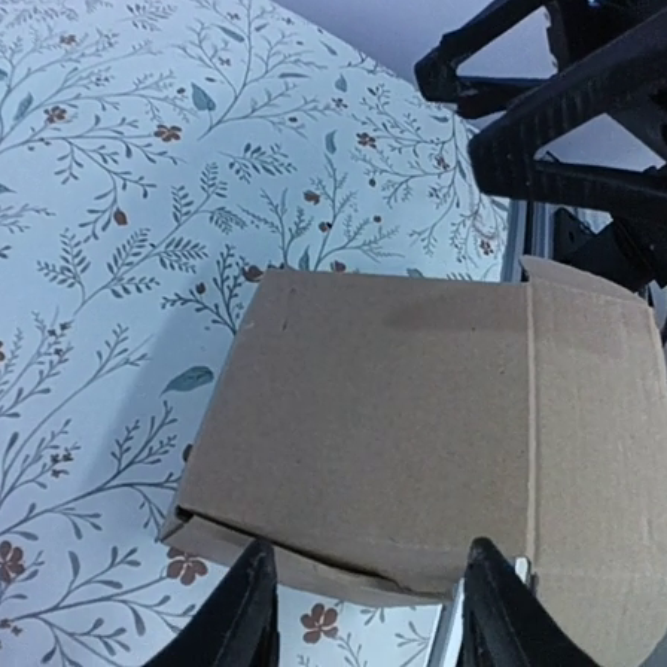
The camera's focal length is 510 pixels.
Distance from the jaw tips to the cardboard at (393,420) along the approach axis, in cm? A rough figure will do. 6 cm
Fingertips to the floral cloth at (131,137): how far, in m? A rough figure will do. 0.28 m
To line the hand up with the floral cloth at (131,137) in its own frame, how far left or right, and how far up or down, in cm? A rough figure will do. left by 15 cm, up by 6 cm
